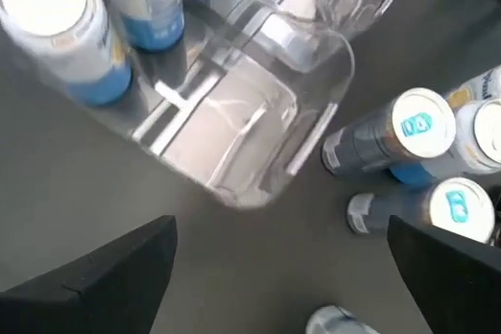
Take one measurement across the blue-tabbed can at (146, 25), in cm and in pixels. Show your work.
True size ≈ 5.9 cm
Opposite edges: (123, 25), (183, 25)
Size in the image = 183 - 123 = 60 px
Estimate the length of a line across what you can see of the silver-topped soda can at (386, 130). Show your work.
True size ≈ 4.5 cm
Opposite edges: (382, 108), (394, 163)
Size in the image = sqrt((394 - 382)^2 + (163 - 108)^2) = 56 px
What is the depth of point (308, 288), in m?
0.331
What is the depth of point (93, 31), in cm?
21.5
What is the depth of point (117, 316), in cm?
7.2
